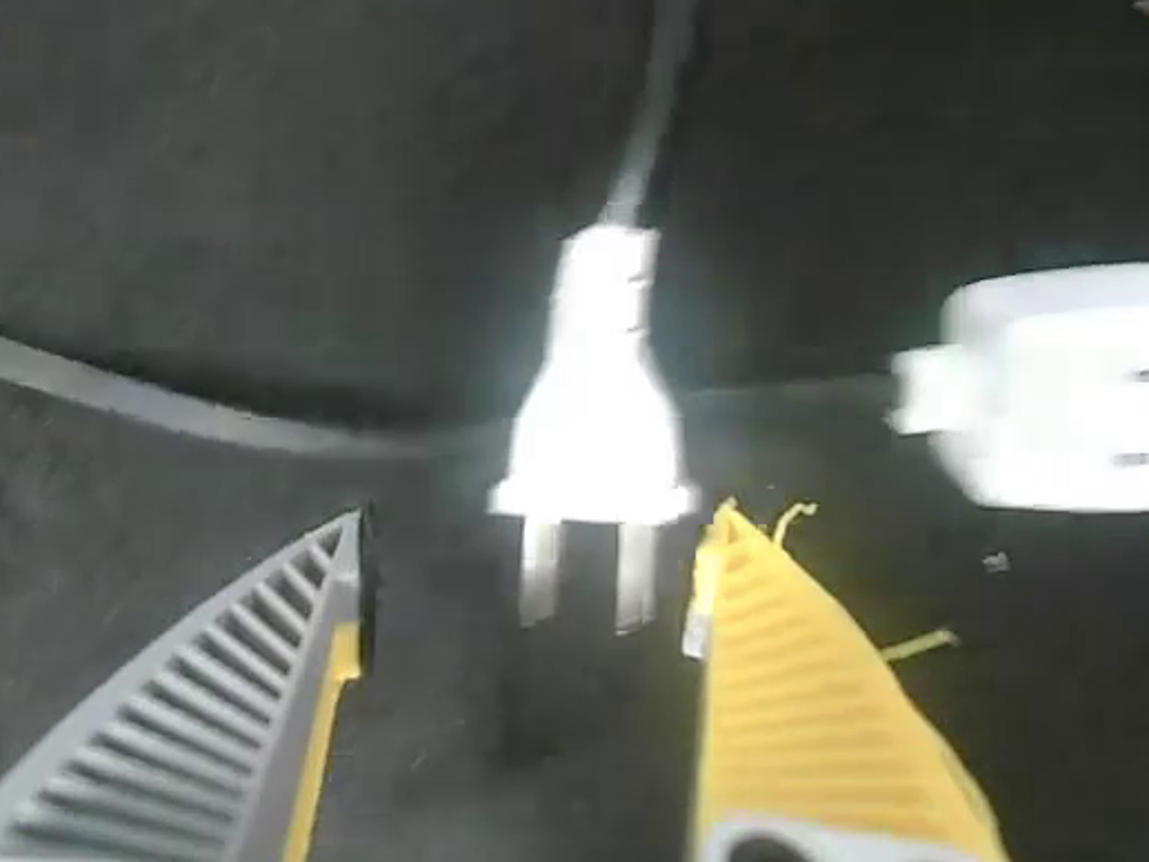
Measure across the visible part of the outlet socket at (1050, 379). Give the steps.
Physical size ≈ 3.2 cm
Edge pixels: (1050, 272), (1050, 509)
Size in pixels = 509 - 272 = 237 px
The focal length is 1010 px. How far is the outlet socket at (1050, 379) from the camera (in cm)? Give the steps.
Distance = focal length * physical size / size in pixels = 1010 * 3.2 / 237 = 13.6 cm
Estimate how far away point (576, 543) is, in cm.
15.9
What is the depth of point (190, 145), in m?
0.137
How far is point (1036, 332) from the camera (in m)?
0.132
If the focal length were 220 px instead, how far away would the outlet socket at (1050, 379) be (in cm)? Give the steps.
Distance = focal length * physical size / size in pixels = 220 * 3.2 / 237 = 3.0 cm
